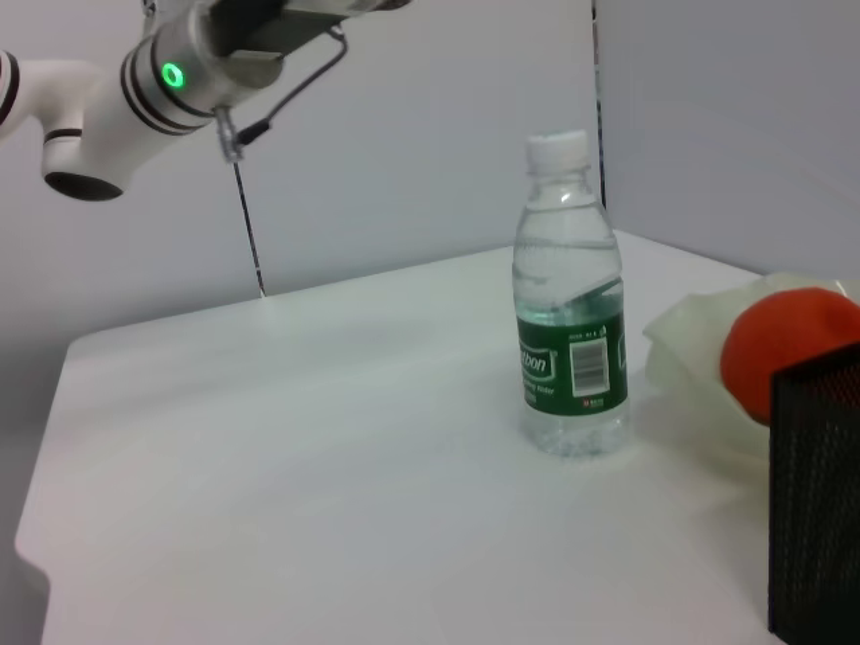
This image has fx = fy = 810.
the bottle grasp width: 0.057 metres
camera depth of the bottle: 0.421 metres
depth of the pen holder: 0.289 metres
